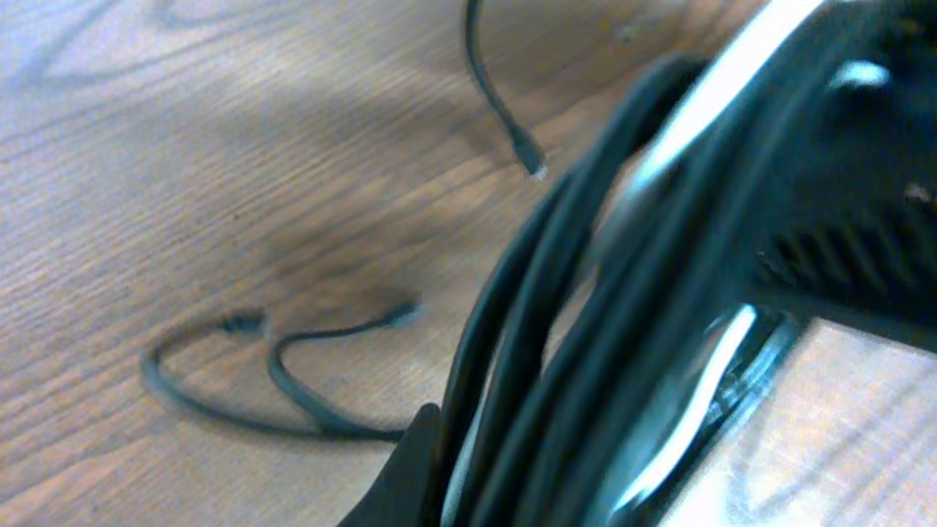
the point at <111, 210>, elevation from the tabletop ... 0.00 metres
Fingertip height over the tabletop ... 0.17 metres
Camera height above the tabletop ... 0.27 metres
